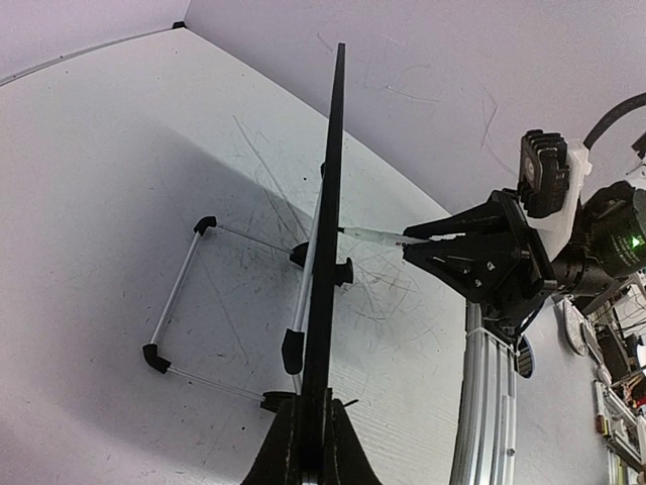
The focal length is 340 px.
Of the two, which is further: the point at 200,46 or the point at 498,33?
the point at 200,46

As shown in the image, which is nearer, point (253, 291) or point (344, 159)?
point (253, 291)

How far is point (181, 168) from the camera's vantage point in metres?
0.36

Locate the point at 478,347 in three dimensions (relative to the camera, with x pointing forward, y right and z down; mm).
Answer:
(426, 230, 154)

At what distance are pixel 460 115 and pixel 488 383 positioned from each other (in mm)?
446

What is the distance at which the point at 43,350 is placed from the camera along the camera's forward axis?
0.19 metres

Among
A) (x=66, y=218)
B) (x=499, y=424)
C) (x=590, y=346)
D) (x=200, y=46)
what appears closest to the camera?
(x=66, y=218)

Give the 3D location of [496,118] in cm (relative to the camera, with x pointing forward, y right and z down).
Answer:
(53.6, 32.7, -21.1)

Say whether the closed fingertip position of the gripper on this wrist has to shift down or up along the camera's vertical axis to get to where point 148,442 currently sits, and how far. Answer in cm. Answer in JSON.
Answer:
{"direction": "down", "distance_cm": 9.4}

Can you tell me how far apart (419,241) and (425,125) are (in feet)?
1.40

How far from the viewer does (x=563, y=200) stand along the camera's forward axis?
0.582 ft

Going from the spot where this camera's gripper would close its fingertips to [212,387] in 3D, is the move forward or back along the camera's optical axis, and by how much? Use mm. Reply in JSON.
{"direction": "forward", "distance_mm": 151}

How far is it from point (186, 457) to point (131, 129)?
1.139ft

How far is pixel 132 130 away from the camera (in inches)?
13.99

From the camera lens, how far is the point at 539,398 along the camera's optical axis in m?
0.44

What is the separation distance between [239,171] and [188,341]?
222 mm

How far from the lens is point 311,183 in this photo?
0.46m

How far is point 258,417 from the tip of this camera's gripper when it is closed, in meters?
0.19

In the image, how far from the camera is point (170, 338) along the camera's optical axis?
250mm

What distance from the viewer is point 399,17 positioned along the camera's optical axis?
1.617 feet

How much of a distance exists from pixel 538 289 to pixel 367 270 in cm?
23.5

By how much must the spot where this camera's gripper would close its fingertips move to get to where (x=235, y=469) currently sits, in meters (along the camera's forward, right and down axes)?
(0.118, -0.059, 0.122)

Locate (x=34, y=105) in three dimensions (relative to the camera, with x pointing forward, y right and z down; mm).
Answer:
(296, -334, -156)

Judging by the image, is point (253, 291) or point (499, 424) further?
point (499, 424)

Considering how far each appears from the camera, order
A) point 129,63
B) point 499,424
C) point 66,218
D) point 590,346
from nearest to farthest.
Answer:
point 66,218 < point 499,424 < point 129,63 < point 590,346

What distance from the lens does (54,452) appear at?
152 millimetres

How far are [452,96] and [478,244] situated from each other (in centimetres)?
42.7
